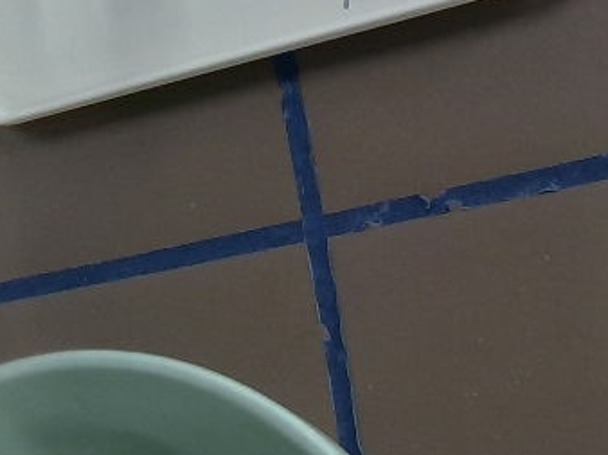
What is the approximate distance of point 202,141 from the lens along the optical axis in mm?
378

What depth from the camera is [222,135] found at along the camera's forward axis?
1.230 ft

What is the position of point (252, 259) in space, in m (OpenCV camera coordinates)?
(-0.022, 0.014, 0.366)

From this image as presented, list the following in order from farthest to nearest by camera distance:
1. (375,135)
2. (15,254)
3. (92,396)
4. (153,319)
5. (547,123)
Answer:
(15,254) → (153,319) → (375,135) → (547,123) → (92,396)

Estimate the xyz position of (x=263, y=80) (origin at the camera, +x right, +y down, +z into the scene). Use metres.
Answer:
(-0.017, -0.064, 0.369)

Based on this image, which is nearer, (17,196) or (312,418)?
(312,418)

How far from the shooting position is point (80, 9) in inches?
15.83

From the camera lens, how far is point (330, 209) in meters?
0.35

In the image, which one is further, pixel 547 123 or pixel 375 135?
pixel 375 135

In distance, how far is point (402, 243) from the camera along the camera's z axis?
342mm

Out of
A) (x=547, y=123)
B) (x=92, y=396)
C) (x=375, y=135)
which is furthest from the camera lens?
(x=375, y=135)

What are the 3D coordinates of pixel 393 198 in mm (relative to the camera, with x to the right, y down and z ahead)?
(37, -12, 344)

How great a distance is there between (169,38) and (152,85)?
0.92 inches

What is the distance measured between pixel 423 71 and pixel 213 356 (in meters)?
0.15

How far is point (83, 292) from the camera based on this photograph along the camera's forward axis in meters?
0.40

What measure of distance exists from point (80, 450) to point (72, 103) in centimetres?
22.9

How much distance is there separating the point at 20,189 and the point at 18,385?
0.796ft

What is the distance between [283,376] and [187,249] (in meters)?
0.07

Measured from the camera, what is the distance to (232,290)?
14.53 inches

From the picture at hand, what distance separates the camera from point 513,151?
32.7 centimetres

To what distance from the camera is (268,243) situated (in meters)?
0.36

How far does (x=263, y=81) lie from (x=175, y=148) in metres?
0.05

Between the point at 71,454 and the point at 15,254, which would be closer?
the point at 71,454
